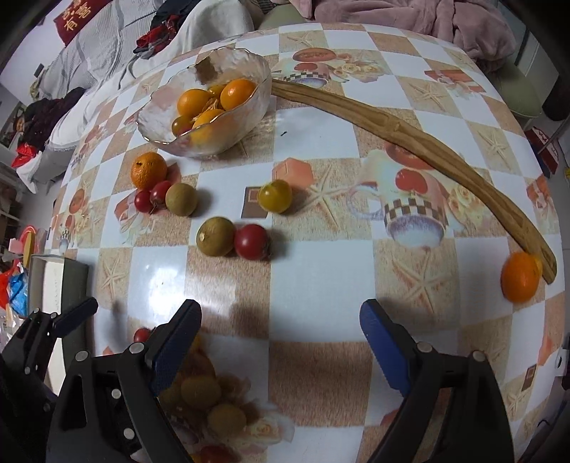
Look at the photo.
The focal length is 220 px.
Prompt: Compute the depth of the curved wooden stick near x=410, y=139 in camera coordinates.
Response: 13.4 centimetres

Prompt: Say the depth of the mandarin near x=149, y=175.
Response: 15.9 centimetres

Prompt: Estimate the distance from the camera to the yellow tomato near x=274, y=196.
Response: 13.3 centimetres

